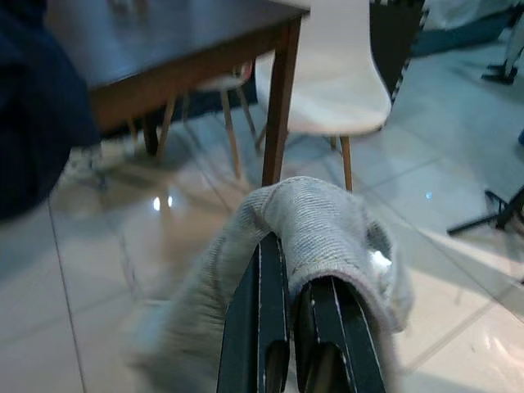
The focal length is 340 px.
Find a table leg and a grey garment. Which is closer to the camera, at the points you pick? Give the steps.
Table leg: pixel (282, 75), depth ≈ 81.8 cm
Grey garment: pixel (330, 235), depth ≈ 8.9 cm
Depths: 8.9 < 81.8
Closer to the camera: grey garment
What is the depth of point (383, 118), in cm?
103.9
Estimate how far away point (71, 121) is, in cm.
36.9
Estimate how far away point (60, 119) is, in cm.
35.7
